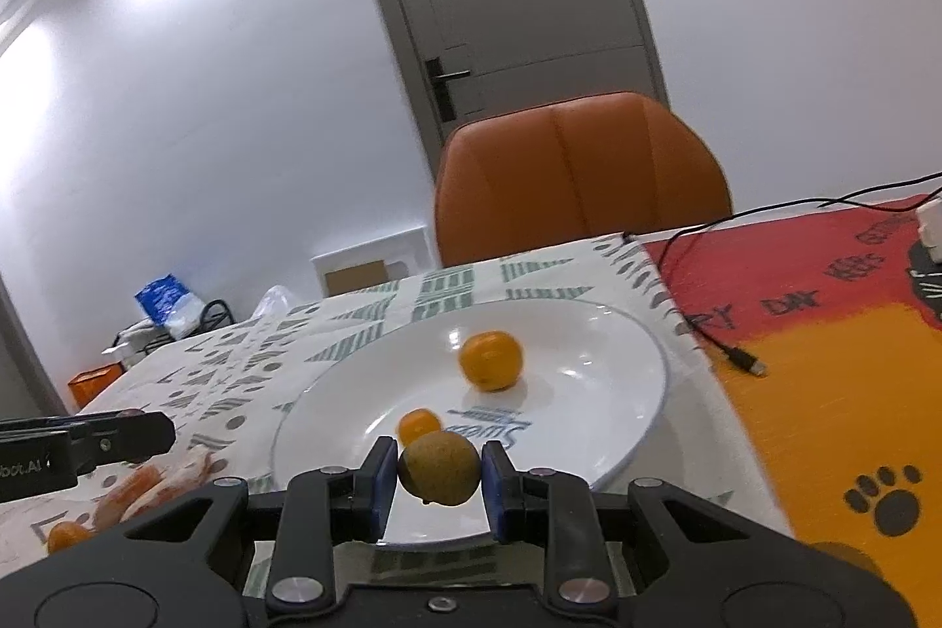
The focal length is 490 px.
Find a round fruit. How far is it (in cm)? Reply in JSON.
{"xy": [492, 356], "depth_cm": 28.4}
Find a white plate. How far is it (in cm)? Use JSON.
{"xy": [586, 401], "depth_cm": 25.3}
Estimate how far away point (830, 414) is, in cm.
19.3
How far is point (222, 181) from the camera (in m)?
1.751
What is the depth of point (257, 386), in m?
0.404
